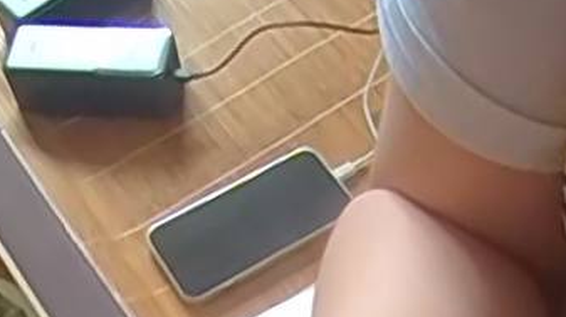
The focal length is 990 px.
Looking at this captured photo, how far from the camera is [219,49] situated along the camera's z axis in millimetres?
829

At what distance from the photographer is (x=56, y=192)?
2.449 feet

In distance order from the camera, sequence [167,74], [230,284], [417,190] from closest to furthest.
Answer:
[417,190], [230,284], [167,74]

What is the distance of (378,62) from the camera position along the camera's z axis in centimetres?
79.0

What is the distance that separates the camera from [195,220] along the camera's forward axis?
741mm

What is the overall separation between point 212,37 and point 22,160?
18.6 centimetres

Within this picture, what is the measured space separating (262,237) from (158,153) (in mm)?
119

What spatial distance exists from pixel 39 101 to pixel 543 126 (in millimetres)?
548

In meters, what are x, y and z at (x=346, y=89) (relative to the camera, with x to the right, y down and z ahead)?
(0.051, -0.055, 0.798)

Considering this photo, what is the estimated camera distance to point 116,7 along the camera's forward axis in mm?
867

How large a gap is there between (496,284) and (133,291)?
1.300 ft

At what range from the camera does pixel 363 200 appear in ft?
1.407

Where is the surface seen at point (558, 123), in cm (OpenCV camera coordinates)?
(9.4, -1.2, 33.5)

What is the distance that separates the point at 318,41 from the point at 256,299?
0.230m

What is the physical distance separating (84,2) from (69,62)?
0.069m

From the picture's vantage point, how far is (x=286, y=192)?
0.748 m

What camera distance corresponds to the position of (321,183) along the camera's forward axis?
751 millimetres

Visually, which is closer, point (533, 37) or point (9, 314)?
point (533, 37)

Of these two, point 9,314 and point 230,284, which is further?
point 9,314

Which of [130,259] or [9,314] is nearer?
[130,259]

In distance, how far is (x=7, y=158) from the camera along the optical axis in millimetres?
787

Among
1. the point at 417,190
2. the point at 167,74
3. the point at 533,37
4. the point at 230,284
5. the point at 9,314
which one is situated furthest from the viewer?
the point at 9,314

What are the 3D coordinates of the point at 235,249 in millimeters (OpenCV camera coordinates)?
(-34, 65, 716)
